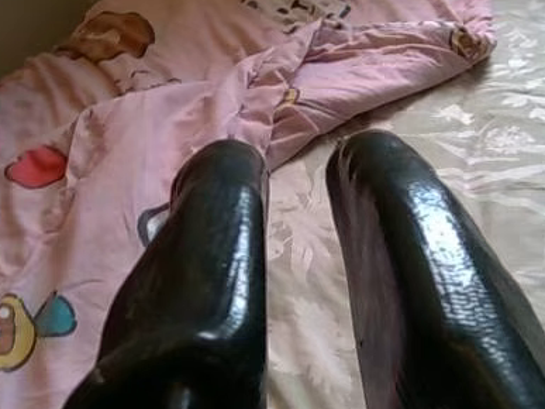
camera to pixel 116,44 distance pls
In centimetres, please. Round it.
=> 85 cm
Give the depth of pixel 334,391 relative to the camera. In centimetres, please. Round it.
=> 44 cm
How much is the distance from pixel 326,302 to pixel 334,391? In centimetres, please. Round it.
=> 9 cm
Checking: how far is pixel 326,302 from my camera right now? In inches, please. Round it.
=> 20 in
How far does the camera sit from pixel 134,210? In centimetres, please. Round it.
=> 54 cm
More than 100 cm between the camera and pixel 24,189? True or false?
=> false
